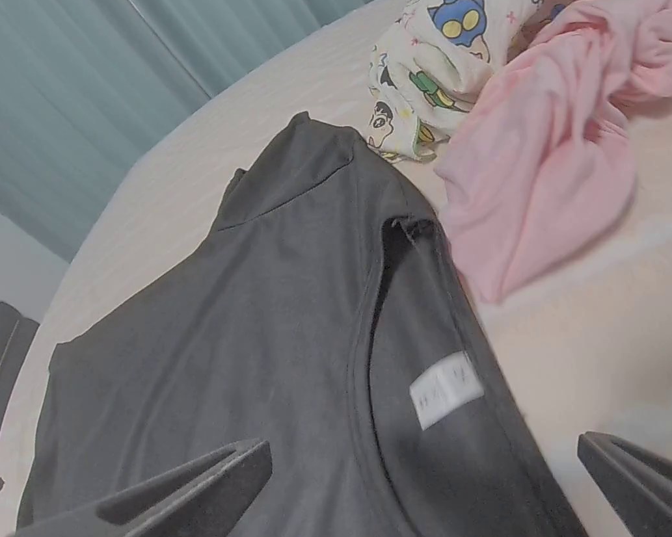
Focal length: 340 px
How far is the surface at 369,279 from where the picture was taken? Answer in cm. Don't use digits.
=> eighteen centimetres
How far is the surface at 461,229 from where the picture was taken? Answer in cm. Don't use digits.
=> fifteen centimetres
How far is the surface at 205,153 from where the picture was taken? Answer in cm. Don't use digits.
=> sixty-two centimetres
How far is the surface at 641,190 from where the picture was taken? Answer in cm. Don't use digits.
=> thirteen centimetres
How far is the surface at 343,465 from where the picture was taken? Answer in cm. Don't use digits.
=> fourteen centimetres
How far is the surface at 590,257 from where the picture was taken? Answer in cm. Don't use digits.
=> thirteen centimetres
